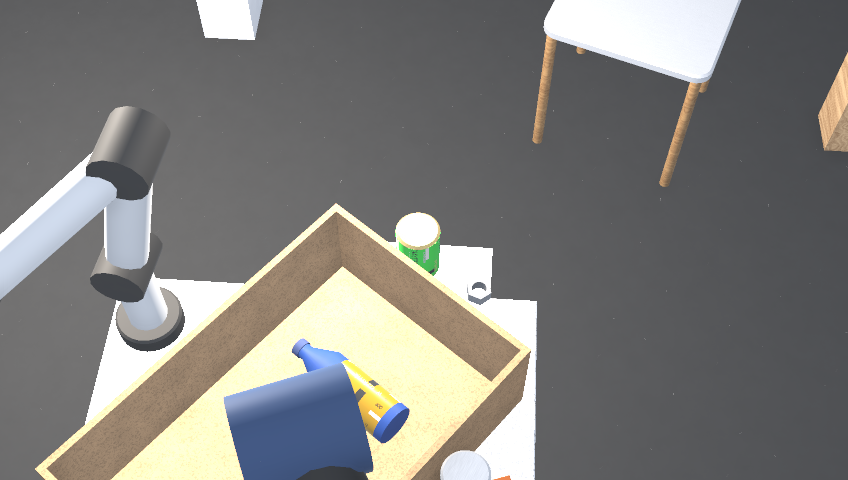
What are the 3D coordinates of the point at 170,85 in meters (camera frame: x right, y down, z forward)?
(-0.756, -0.461, 3.250)

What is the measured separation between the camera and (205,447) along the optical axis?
1.702 metres

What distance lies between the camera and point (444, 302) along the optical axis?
5.533ft

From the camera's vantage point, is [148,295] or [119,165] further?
[148,295]

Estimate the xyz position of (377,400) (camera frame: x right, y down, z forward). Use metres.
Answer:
(-0.071, 0.246, 1.672)

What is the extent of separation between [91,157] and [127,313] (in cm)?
43.2

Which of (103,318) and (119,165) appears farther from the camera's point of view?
(103,318)

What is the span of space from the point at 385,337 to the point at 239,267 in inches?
46.21

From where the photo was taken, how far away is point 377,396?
1.677 metres

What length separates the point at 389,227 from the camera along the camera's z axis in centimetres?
297.1

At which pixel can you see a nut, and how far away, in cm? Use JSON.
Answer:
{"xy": [478, 297], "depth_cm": 183.2}

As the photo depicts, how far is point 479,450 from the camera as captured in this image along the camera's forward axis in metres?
1.703

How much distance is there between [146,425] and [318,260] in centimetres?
37.8

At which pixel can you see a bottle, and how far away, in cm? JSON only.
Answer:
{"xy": [368, 392], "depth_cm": 168.0}

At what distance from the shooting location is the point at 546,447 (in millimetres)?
2621

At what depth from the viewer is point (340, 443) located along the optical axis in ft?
2.674

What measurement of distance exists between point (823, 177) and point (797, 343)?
1.819ft

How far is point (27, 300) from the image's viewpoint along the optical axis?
284.2 centimetres

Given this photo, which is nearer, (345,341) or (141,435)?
(141,435)
